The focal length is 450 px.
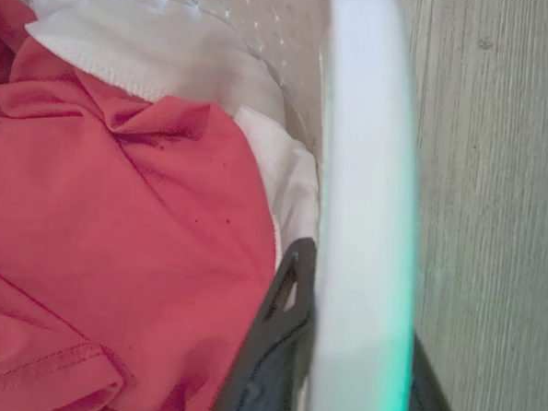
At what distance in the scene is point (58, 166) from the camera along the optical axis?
0.563 ft

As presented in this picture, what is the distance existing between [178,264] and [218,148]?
4.6 cm

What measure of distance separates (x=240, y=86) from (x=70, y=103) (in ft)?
0.22

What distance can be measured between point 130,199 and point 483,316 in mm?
156

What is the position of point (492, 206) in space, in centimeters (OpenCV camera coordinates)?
(9.8, 0.1, 19.3)

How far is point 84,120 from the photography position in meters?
0.18

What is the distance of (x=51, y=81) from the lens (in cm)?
18.7

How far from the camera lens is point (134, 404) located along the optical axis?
0.559ft

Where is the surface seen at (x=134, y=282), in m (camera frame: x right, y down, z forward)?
(-0.049, 0.027, 0.169)

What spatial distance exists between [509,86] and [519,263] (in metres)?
0.08

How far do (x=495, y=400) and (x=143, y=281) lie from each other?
159 mm

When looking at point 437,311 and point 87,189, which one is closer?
point 87,189

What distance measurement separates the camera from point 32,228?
6.68 inches

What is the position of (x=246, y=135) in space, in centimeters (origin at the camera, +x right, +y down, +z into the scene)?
(-1.1, -2.8, 17.9)

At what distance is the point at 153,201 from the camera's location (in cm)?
17.0

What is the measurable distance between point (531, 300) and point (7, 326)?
0.670 ft

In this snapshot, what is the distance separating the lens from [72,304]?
17.2 cm

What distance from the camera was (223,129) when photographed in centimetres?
17.9

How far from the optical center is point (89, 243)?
169 mm
